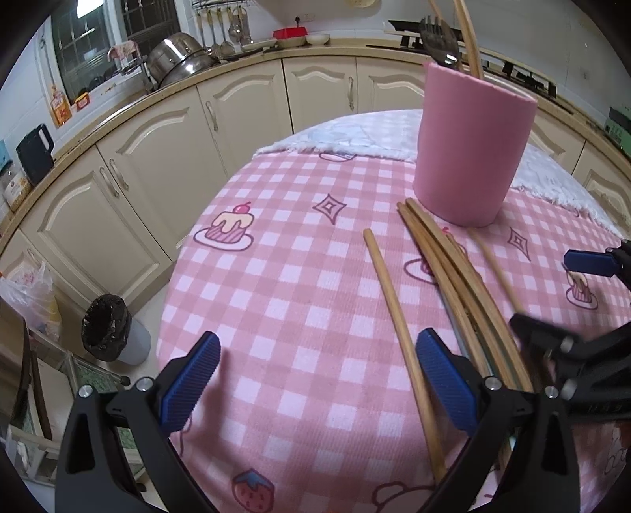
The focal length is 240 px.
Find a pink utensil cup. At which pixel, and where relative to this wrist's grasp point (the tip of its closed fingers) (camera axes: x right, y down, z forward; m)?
(471, 146), offset (0.094, -0.107, -0.017)

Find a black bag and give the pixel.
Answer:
(108,336)

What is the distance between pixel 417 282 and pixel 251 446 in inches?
5.08

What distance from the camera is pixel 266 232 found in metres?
0.17

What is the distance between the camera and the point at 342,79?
2.435 ft

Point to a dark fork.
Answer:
[437, 41]

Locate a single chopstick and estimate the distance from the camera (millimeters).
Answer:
[402,336], 117 millimeters

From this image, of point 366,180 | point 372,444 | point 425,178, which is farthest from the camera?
point 366,180

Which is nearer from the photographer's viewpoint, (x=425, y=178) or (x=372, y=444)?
(x=372, y=444)

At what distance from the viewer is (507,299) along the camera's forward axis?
0.12 metres

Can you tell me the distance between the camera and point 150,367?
797mm

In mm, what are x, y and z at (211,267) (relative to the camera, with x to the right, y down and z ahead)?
(-74, 2, 157)

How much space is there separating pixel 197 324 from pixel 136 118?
87.7 cm

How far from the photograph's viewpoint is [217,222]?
0.18 metres

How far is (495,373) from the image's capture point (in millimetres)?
90

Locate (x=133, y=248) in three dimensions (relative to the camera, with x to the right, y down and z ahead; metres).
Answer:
(-0.769, -0.068, 0.797)

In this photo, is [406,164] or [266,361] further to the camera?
[406,164]

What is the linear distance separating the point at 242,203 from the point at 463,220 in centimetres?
18.1

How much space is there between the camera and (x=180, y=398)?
0.07 meters

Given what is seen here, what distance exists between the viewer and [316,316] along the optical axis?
131 mm

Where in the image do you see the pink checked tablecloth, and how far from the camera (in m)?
[299, 276], 0.147 m

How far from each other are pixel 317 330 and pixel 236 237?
95 mm
